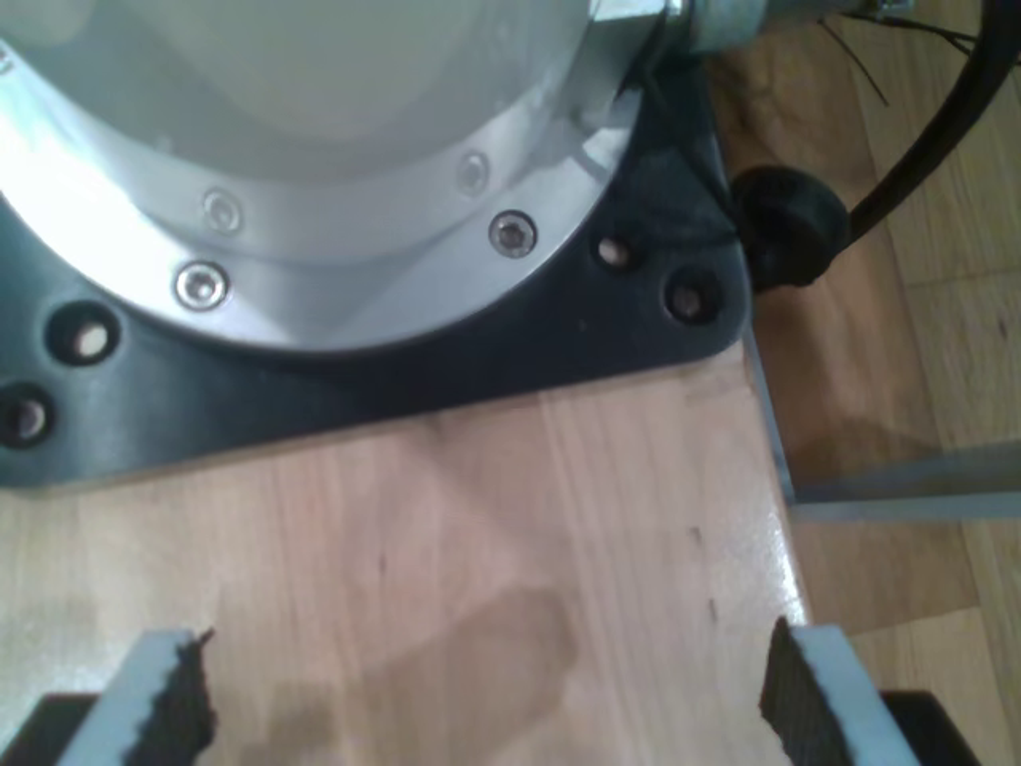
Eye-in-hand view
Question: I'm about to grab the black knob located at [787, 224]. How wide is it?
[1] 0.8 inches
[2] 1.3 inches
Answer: 1

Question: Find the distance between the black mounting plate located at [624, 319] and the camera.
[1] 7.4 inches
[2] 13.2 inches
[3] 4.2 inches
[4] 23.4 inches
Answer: 1

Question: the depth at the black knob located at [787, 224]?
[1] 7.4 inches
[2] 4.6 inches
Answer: 1

